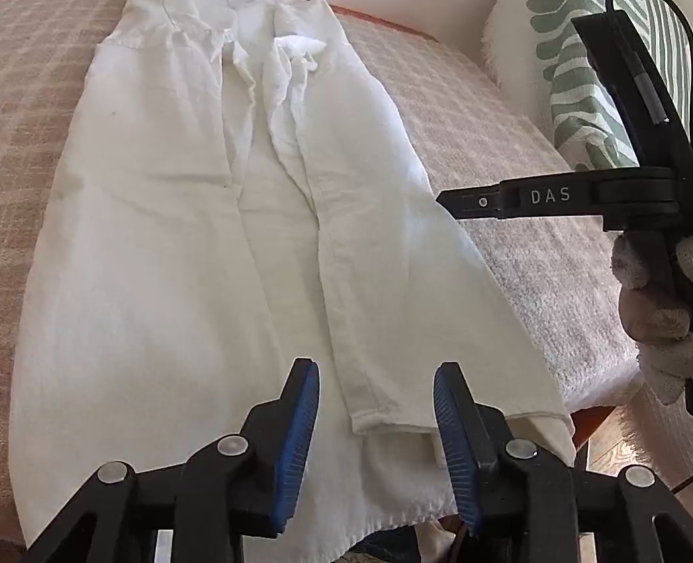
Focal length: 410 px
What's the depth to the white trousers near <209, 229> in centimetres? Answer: 18.7 centimetres, roughly.
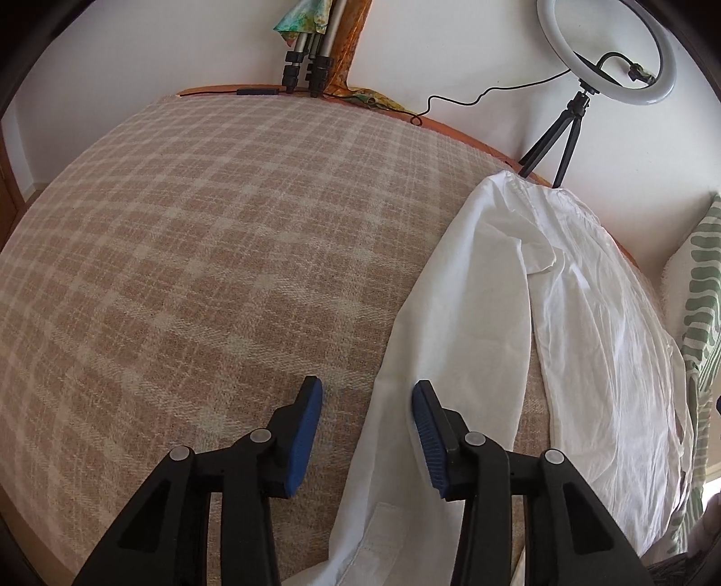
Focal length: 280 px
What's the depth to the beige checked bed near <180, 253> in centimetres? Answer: 14.4 centimetres, roughly.
